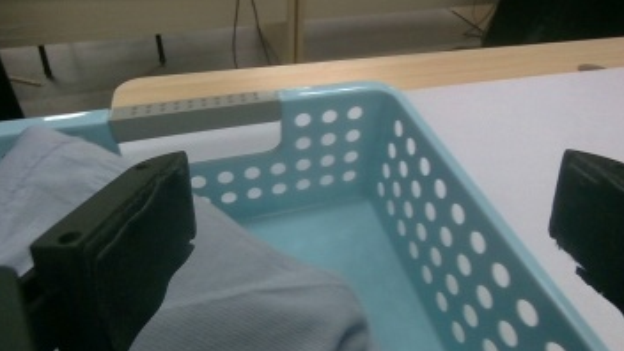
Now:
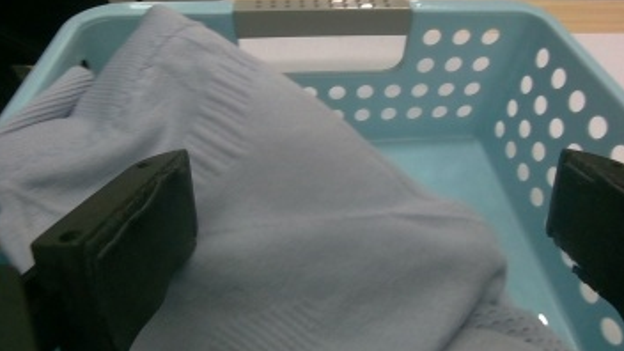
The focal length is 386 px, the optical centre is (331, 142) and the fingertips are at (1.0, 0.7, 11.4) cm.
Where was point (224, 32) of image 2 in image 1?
[102, 142]
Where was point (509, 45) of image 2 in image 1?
[373, 117]
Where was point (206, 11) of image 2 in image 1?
[83, 123]
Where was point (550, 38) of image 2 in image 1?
[400, 111]
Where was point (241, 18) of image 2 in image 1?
[118, 126]
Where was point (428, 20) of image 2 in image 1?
[295, 107]
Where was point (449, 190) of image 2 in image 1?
[341, 251]
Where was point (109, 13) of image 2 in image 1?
out of view
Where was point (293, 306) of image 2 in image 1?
out of view
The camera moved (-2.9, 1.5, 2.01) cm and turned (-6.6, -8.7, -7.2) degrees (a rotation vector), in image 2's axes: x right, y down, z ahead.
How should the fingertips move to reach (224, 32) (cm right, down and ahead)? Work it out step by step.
Match in image 1: (102, 142)
Lens distortion: small
Corrected for the turn = (102, 142) rotated by (6.6, 8.7, 7.2) degrees = (178, 76)
Disparity in x = 178 - 224 = -46 px
Pixels from centre = 178 - 331 = -153 px
Depth = (focal length × move right - pixels from centre × move ahead) / disparity = (386 × (-2.9) - (-153) × 2.01) / (-46) = (-1119.4 - (-307.53)) / (-46) = -811.87 / (-46) = 17.6 cm
Right of the camera = (x - centre x) × depth / focal length = (224 - 331) × 17.6 / 386 = -4.9 cm
Down from the camera = (y - centre y) × depth / focal length = (32 - 142) × 17.6 / 386 = -5.0 cm
From the fingertips = (right, down, depth) - fingertips = (-4.9, -5.0, 17.6) - (1.0, 0.7, 11.4) = (-5.9, -5.7, 6.2) cm
Between the fingers? no
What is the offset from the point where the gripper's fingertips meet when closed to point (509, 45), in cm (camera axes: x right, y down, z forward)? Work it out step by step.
Match in image 1: (373, 117)
Lens distortion: small
Corrected for the turn = (373, 117) rotated by (6.6, 8.7, 7.2) degrees = (441, 80)
Disparity in x = 441 - 509 = -68 px
Pixels from centre = 441 - 331 = 110 px
Depth = (focal length × move right - pixels from centre × move ahead) / disparity = (386 × (-2.9) - 110 × 2.01) / (-68) = (-1119.4 - 221.1) / (-68) = -1340.5 / (-68) = 19.7 cm
Right of the camera = (x - centre x) × depth / focal length = (509 - 331) × 19.7 / 386 = 9.1 cm
Down from the camera = (y - centre y) × depth / focal length = (45 - 142) × 19.7 / 386 = -5.0 cm
From the fingertips = (right, down, depth) - fingertips = (9.1, -5.0, 19.7) - (1.0, 0.7, 11.4) = (8.1, -5.7, 8.3) cm
Between the fingers? no
